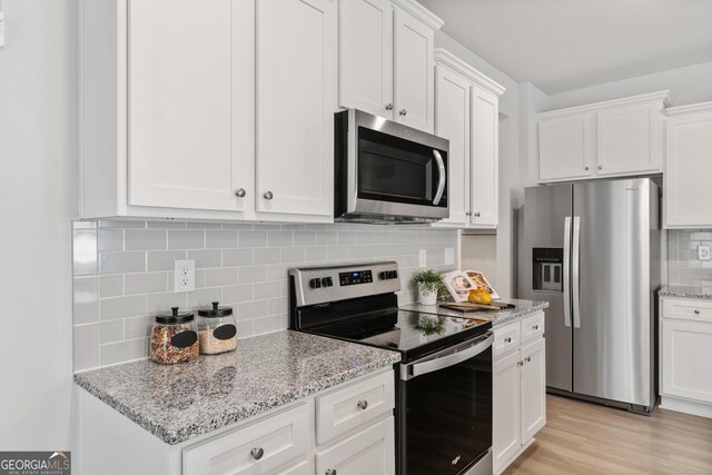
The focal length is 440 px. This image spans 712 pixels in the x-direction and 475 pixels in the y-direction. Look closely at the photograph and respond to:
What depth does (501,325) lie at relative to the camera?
2260mm

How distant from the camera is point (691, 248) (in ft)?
12.4

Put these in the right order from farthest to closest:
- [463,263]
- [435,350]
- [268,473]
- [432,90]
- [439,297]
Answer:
[463,263] → [439,297] → [432,90] → [435,350] → [268,473]

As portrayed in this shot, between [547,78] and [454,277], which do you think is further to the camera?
[547,78]

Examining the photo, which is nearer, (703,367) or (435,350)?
(435,350)

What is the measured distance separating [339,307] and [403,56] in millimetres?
1259

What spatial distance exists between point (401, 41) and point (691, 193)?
2851mm

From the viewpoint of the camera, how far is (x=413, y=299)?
272cm

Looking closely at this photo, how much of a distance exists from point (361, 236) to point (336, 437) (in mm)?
1213

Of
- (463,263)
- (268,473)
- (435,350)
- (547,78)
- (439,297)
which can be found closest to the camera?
(268,473)

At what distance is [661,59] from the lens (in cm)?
372

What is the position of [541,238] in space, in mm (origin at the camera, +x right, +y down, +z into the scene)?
(1569, 9, 3730)

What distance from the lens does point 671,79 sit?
3967 millimetres

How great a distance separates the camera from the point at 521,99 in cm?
422

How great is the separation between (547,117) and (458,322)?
2921 millimetres

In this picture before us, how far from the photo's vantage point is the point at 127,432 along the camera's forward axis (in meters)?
1.12

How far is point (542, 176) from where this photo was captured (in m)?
4.27

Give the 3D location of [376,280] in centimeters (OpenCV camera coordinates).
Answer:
(11, 23, 234)

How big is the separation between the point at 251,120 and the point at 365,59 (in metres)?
0.72

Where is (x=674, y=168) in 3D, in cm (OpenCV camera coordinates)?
(257, -56, 355)

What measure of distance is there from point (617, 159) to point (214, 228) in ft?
11.8

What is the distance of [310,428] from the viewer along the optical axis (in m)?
1.28

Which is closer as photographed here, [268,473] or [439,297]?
[268,473]
